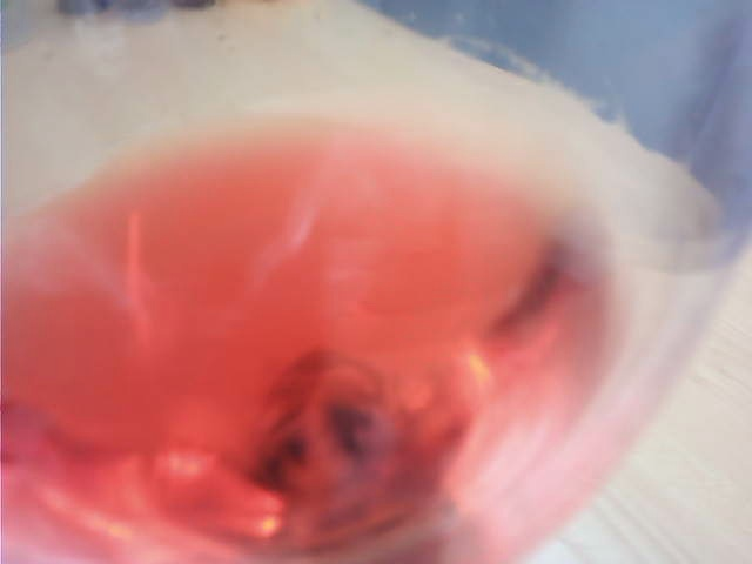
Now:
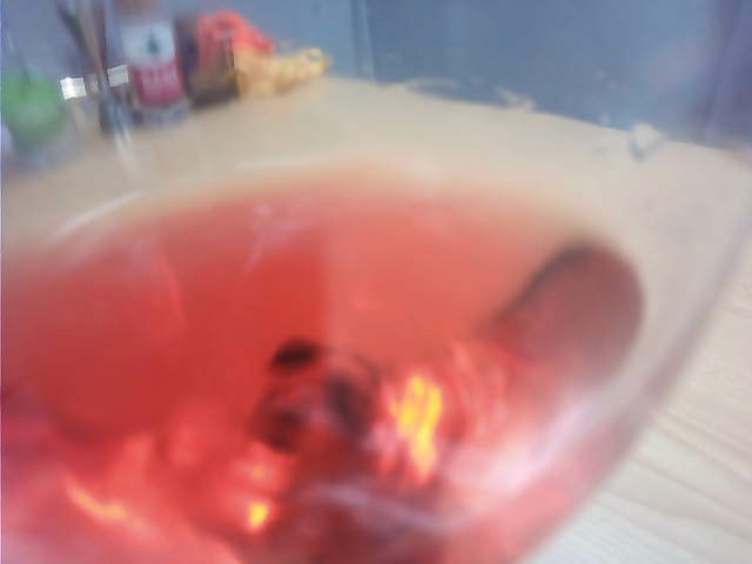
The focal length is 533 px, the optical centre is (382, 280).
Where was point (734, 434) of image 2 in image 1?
[667, 530]
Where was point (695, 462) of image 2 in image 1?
[621, 558]
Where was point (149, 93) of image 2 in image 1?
out of view
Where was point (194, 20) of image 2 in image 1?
out of view
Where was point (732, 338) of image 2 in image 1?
[688, 413]
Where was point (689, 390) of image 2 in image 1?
[633, 469]
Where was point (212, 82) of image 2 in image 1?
out of view
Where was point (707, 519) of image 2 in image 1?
out of view
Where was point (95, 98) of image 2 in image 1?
out of view
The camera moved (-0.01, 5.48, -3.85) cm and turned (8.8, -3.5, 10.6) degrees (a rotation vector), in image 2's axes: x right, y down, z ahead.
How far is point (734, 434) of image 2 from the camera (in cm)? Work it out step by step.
Same point in image 1: (667, 530)
Lens distortion: small
Without the rotation = (667, 530) rotated by (-8.8, 3.5, -10.6) degrees = (792, 581)
Shift in y = 581 - 434 = 147 px
Pixels from centre = 581 - 280 = 301 px
Depth = (focal length × move down - pixels from centre × move ahead) / shift = (533 × 5.48 - 301 × (-3.85)) / 147 = (2920.84 - (-1158.85)) / 147 = 4079.69 / 147 = 27.8 cm
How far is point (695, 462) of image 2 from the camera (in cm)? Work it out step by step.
Same point in image 1: (621, 558)
Lens distortion: small
Without the rotation = (621, 558) rotated by (-8.8, 3.5, -10.6) degrees = (749, 623)
Shift in y = 623 - 462 = 161 px
Pixels from centre = 623 - 280 = 343 px
Depth = (focal length × move down - pixels from centre × move ahead) / shift = (533 × 5.48 - 343 × (-3.85)) / 161 = (2920.84 - (-1320.55)) / 161 = 4241.39 / 161 = 26.3 cm
